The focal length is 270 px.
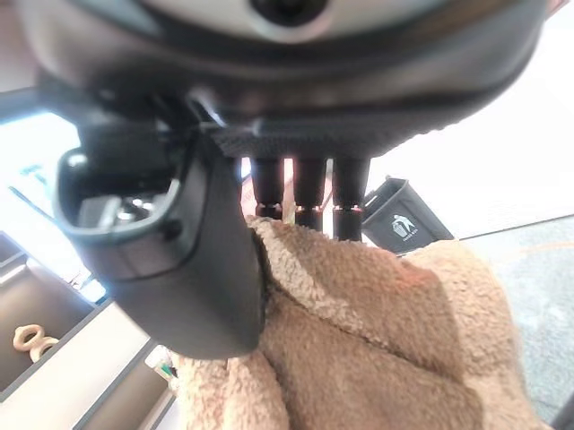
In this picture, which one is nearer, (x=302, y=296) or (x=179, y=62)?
(x=179, y=62)

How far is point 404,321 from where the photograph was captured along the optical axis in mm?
83

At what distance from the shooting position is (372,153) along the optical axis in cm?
8.4

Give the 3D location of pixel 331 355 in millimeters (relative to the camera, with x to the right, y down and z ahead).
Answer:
(14, 41, 84)

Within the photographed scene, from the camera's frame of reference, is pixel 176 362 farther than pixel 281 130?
Yes

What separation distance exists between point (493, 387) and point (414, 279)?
36 mm

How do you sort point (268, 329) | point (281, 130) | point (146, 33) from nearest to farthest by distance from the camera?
point (146, 33) → point (281, 130) → point (268, 329)

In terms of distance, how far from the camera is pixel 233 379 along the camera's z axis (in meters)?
0.086

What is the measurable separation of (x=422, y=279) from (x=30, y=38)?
108mm

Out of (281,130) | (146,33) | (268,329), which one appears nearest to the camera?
(146,33)

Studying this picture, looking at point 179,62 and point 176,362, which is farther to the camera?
point 176,362

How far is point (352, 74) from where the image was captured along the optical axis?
0.050 m

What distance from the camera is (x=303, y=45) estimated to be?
0.148 ft

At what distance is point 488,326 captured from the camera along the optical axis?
8.1cm

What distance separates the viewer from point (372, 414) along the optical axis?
0.080m

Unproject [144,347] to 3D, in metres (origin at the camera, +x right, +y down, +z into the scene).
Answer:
(-0.741, 0.655, 1.436)

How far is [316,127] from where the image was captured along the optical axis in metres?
0.062

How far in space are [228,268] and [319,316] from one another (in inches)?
1.39

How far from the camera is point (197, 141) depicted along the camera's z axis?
0.061m

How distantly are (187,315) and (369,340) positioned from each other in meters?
0.054

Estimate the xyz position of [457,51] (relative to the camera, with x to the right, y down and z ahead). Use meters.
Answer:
(0.030, -0.030, 0.047)

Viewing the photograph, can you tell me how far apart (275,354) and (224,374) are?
0.059 feet

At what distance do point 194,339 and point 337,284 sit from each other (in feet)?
0.149
